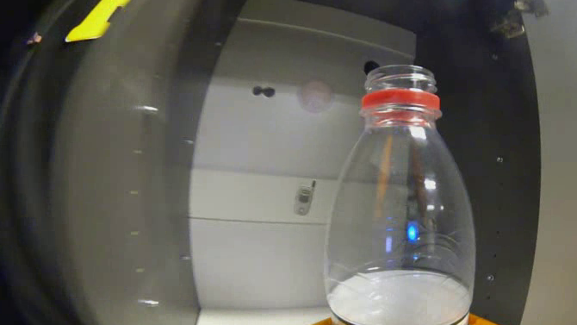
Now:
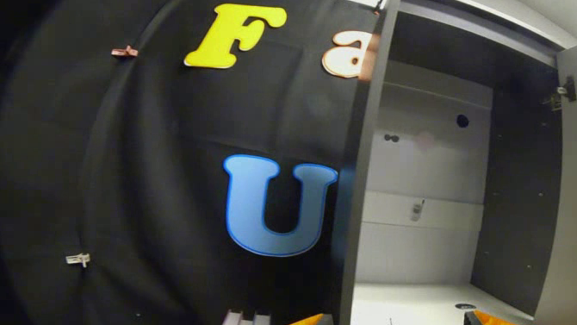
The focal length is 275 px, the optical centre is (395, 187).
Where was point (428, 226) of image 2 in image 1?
[321, 221]
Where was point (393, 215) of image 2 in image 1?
[265, 206]
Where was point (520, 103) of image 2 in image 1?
[454, 38]
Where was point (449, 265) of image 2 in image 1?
hidden
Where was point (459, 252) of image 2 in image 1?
hidden
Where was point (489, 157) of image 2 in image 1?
hidden
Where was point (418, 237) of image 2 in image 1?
[310, 240]
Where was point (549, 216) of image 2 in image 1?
[522, 195]
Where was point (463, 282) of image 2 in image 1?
hidden
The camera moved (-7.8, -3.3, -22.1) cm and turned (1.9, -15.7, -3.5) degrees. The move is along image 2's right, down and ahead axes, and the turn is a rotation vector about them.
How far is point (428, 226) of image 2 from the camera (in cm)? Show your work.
Match in image 1: (321, 221)
Lens distortion: too large to triangulate
Estimated depth ~ 64.7 cm
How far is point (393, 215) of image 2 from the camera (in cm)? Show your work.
Match in image 1: (265, 206)
Lens distortion: too large to triangulate
Estimated depth ~ 62.7 cm
